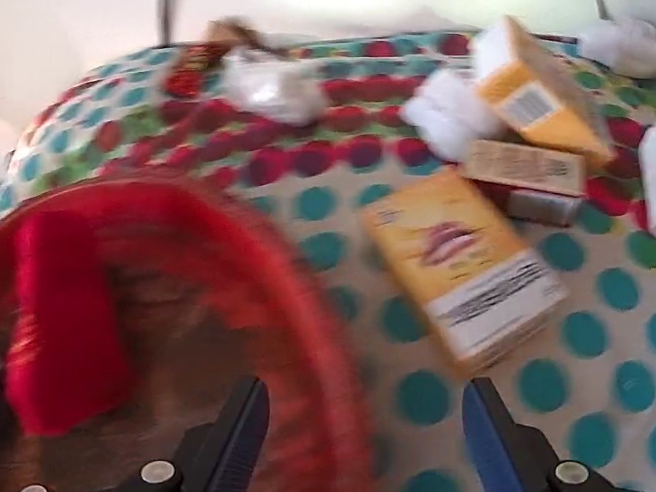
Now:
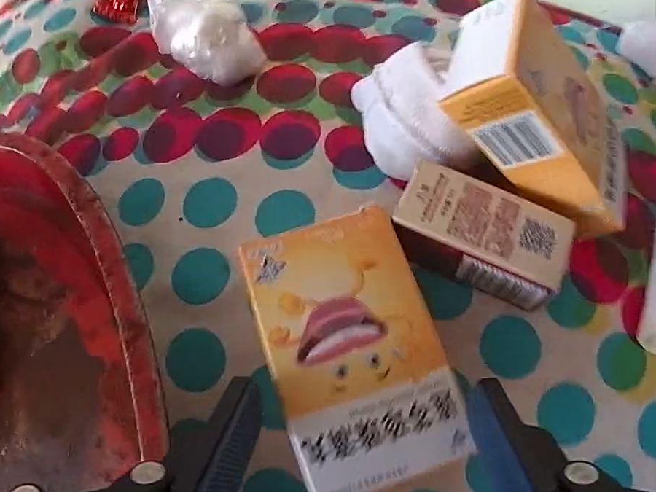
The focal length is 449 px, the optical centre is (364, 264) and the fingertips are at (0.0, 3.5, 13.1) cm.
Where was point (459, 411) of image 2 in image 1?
[548, 272]
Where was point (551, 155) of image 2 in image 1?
[554, 111]
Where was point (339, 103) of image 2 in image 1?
[392, 125]
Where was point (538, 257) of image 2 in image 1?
[563, 178]
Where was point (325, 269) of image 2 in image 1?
[424, 208]
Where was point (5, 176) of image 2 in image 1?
[125, 209]
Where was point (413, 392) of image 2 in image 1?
[510, 266]
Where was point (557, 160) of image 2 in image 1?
[559, 115]
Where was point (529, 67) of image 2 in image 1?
[525, 55]
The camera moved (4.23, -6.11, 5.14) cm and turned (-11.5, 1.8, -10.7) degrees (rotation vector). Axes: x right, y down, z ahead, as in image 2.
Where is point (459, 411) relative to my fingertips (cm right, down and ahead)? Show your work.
Same point in image 1: (548, 272)
Lens distortion: small
With the camera's turn undone = (548, 272) rotated by (11.5, -1.8, 10.7) degrees = (537, 215)
Disparity in y = 215 - 411 = -196 px
Pixels from centre = 215 - 264 = -49 px
Depth = (focal length * move down - pixels from centre * move ahead) / disparity = (449 * (-6.11) - (-49) * 5.14) / (-196) = (-2743.39 - (-251.86)) / (-196) = -2491.53 / (-196) = 12.7 cm
Right of the camera ≈ 2.8 cm
Down from the camera ≈ 4.4 cm
From the fingertips = (right, down, depth) - fingertips = (2.8, 4.4, 12.7) - (0.0, 3.5, 13.1) = (2.8, 0.9, -0.4) cm
If I closed now, would that point be between the fingertips? maybe
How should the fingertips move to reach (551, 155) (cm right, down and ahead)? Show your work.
Same point in image 1: (554, 111)
Lens distortion: too large to triangulate
Estimated depth ≈ 13.5 cm
Right of the camera ≈ 6.1 cm
Down from the camera ≈ -3.6 cm
From the fingertips = (right, down, depth) - fingertips = (6.1, -3.6, 13.5) - (0.0, 3.5, 13.1) = (6.1, -7.1, 0.4) cm
If I closed now, would that point be between the fingertips? no
